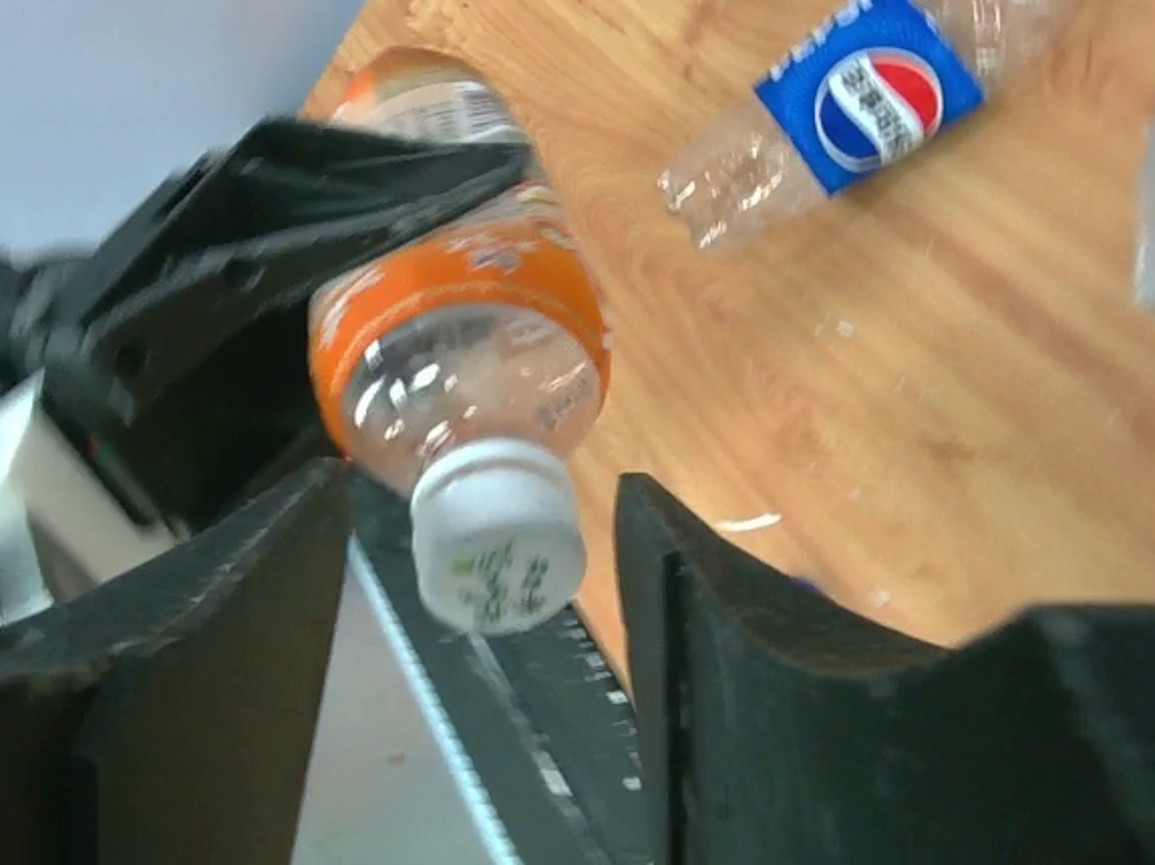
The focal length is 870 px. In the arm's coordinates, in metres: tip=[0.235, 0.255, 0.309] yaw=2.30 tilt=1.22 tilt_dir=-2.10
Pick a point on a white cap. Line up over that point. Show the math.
White cap: pixel (500, 552)
Spot straight below the gripper: (486, 482)
Error right in the picture ≈ 0.004 m
Error up in the picture ≈ -0.013 m
Picture right, in the arm's axes = (cos(yaw), sin(yaw)) = (cos(2.30), sin(2.30)) = (-0.666, 0.746)
Picture up, in the arm's axes = (-sin(yaw), cos(yaw)) = (-0.746, -0.666)
Move = error right × picture right + error up × picture up = 0.004 × (-0.666, 0.746) + (-0.013) × (-0.746, -0.666) = (0.007, 0.012) m
Target = tip + move = (0.235, 0.255) + (0.007, 0.012) = (0.242, 0.267) m
Distance to move = √(0.007² + 0.012²) = 0.014 m
Lined up to begin with (within 0.02 m)? 0.014 < 0.02, so yes
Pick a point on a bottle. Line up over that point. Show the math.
Bottle: pixel (950, 21)
Spot straight below the gripper: (486, 482)
Error right in the picture ≈ 0.029 m
Error up in the picture ≈ 0.218 m
Picture right, in the arm's axes = (cos(yaw), sin(yaw)) = (cos(2.30), sin(2.30)) = (-0.666, 0.746)
Picture up, in the arm's axes = (-sin(yaw), cos(yaw)) = (-0.746, -0.666)
Move = error right × picture right + error up × picture up = 0.029 × (-0.666, 0.746) + 0.218 × (-0.746, -0.666) = (-0.182, -0.124) m
Target = tip + move = (0.235, 0.255) + (-0.182, -0.124) = (0.053, 0.131) m
Distance to move = √((-0.182)² + (-0.124)²) = 0.220 m
Lined up to begin with (within 0.02 m)? 0.220 ≥ 0.02, so no
